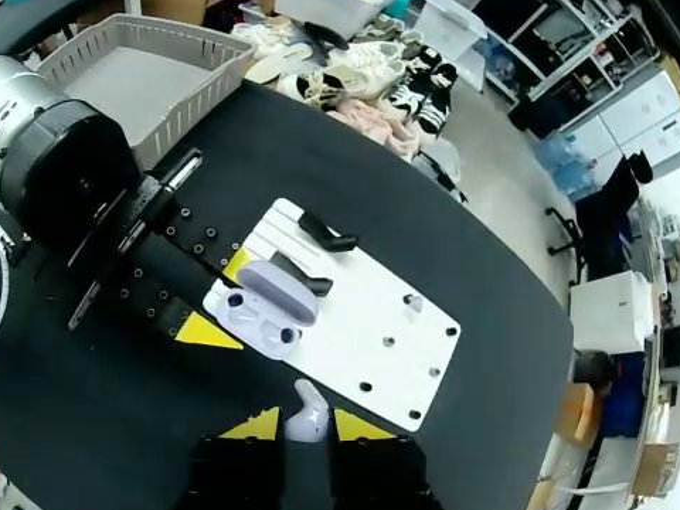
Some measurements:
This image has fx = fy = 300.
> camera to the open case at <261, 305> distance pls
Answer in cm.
about 15.4 centimeters
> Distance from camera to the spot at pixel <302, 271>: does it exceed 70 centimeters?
nope
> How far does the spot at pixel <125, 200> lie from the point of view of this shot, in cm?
about 13.6 centimeters
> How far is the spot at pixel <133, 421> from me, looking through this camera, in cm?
about 22.1 centimeters
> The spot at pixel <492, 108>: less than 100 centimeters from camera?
nope
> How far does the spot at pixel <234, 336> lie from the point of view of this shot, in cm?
about 15.2 centimeters
